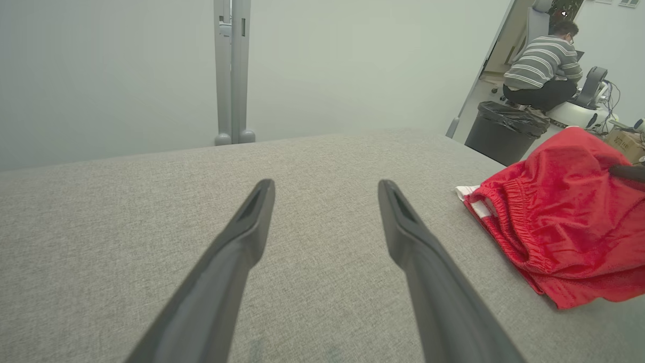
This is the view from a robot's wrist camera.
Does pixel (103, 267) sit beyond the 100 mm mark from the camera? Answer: yes
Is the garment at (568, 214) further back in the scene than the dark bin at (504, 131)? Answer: no
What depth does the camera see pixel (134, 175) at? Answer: approximately 270 mm
